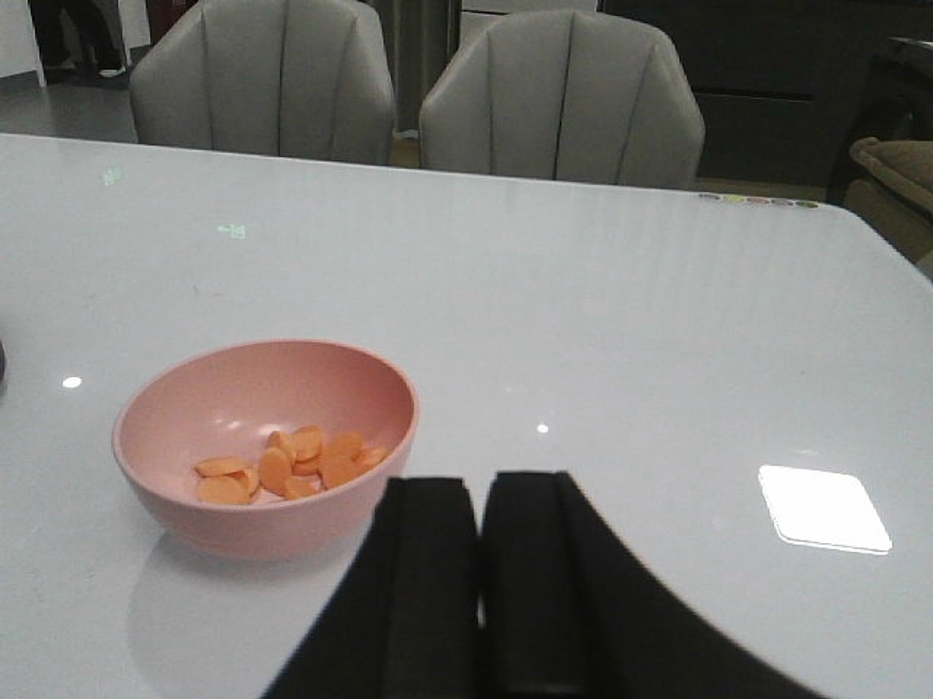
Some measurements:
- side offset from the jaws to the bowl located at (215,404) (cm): 13.4 to the left
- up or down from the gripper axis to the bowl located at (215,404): down
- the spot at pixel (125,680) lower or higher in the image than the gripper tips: lower
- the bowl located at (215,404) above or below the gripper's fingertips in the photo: above
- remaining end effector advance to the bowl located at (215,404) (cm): 23.9
